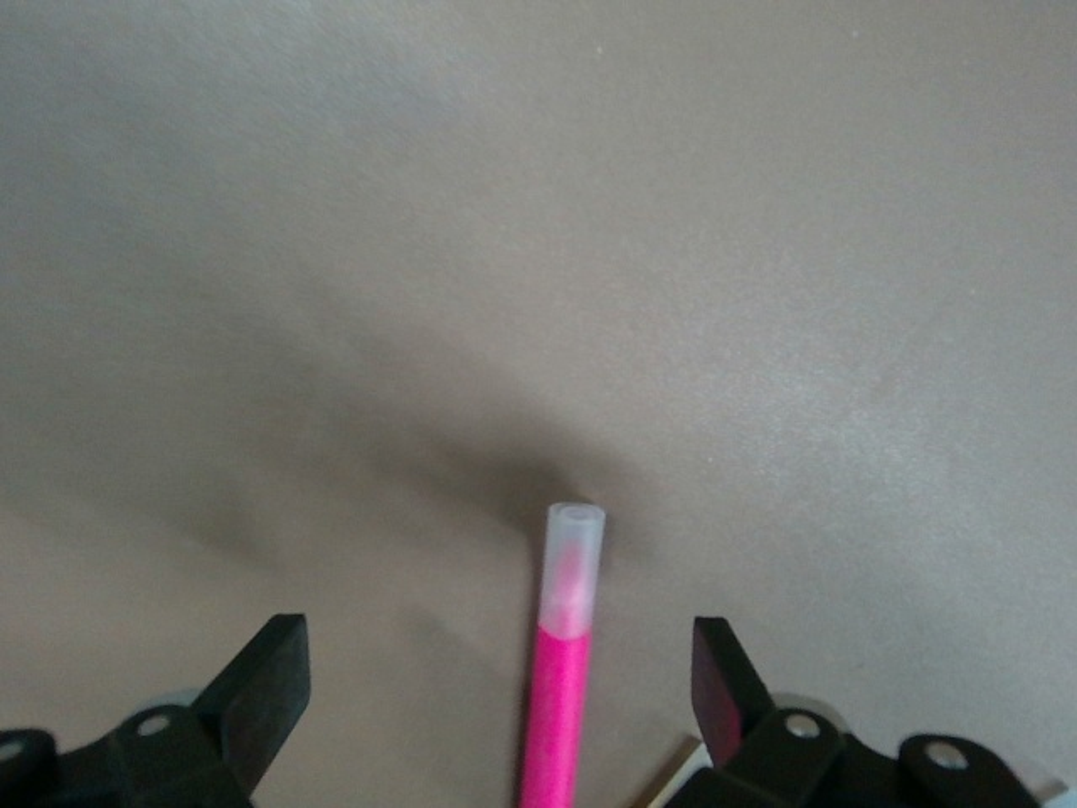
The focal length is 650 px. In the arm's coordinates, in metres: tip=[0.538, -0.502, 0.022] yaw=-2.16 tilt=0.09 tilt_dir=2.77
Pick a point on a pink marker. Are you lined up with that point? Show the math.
Pink marker: pixel (559, 691)
Spot straight below the gripper: (505, 608)
Gap right in the picture ≈ 0.016 m
Gap up in the picture ≈ -0.023 m
Picture right, in the arm's axes = (cos(yaw), sin(yaw)) = (cos(-2.16), sin(-2.16)) = (-0.556, -0.831)
Picture up, in the arm's axes = (-sin(yaw), cos(yaw)) = (0.831, -0.556)
Move = gap right × picture right + gap up × picture up = 0.016 × (-0.556, -0.831) + (-0.023) × (0.831, -0.556) = (-0.028, -0.001) m
Goal = tip + move = (0.538, -0.502) + (-0.028, -0.001) = (0.510, -0.503) m
Distance to move = √((-0.028)² + (-0.001)²) = 0.028 m
Lined up (within 0.02 m)? 0.028 ≥ 0.02, so no
